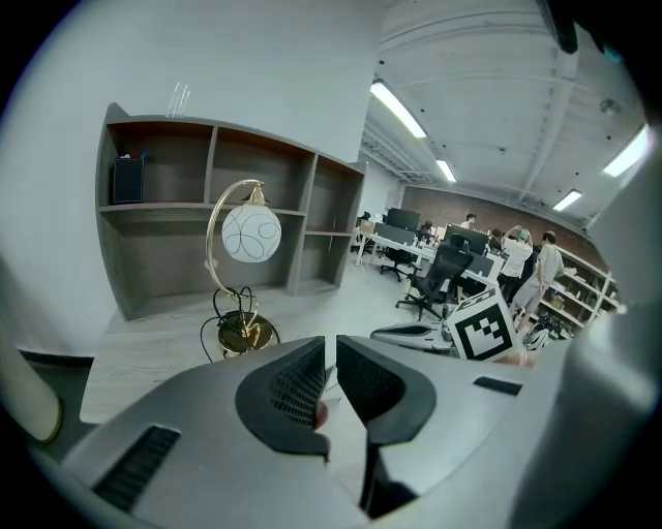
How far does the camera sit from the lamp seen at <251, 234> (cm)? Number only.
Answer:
26
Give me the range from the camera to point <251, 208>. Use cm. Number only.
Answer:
26
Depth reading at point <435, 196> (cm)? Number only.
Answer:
348
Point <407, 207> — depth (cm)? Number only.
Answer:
405
